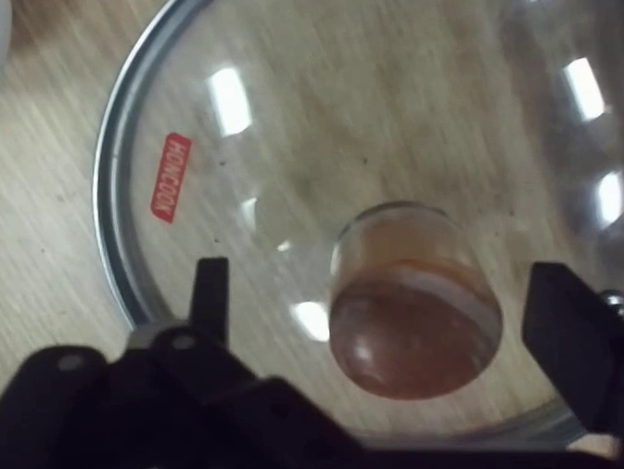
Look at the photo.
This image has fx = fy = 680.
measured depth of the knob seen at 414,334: 151 millimetres
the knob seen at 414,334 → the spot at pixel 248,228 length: 77 millimetres
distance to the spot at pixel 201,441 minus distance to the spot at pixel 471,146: -91 millimetres
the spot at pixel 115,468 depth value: 115 millimetres
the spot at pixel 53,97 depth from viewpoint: 199 millimetres
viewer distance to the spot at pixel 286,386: 101 millimetres
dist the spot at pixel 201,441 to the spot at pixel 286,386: 17 millimetres
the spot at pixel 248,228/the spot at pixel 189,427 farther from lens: the spot at pixel 248,228
